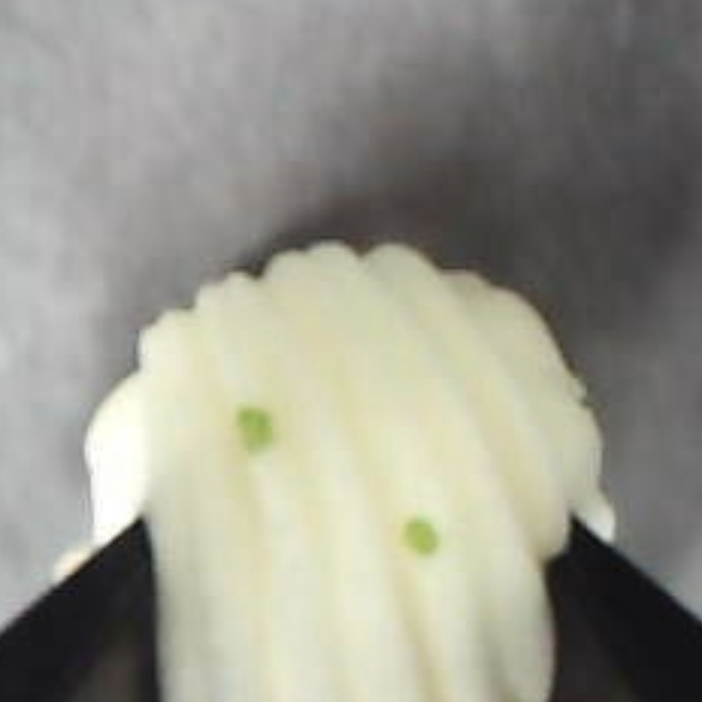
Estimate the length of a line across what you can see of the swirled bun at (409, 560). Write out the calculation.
True span: about 3.9 cm
Opposite edges: (159, 628), (609, 507)
Span in the image = sqrt((609 - 159)^2 + (628 - 507)^2) = 466 px
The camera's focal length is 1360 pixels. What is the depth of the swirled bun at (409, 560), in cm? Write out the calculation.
Depth = focal length * true span / span in the image = 1360 * 3.9 / 466 = 11.4 cm
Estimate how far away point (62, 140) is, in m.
0.132
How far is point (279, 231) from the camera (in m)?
0.132
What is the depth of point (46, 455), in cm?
14.2
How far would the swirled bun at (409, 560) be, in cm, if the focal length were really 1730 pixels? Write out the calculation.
Depth = focal length * true span / span in the image = 1730 * 3.9 / 466 = 14.5 cm
